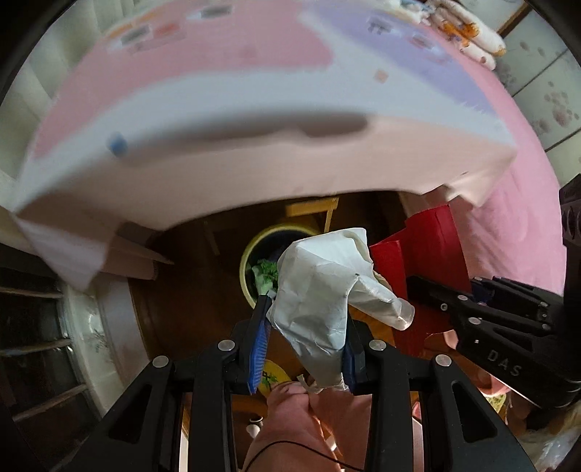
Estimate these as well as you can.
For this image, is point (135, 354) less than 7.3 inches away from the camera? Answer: no
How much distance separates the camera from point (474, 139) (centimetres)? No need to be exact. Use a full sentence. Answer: Along the camera's viewing axis, point (474, 139) is 18 centimetres out.
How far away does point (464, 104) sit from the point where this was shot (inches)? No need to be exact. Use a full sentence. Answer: From the lens, point (464, 104) is about 8 inches away.
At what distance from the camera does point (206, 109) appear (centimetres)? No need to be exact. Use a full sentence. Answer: Point (206, 109) is at a depth of 12 centimetres.
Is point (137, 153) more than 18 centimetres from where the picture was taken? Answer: no
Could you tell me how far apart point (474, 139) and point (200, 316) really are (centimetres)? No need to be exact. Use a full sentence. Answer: Going straight from point (474, 139) to point (200, 316) covers 79 centimetres.
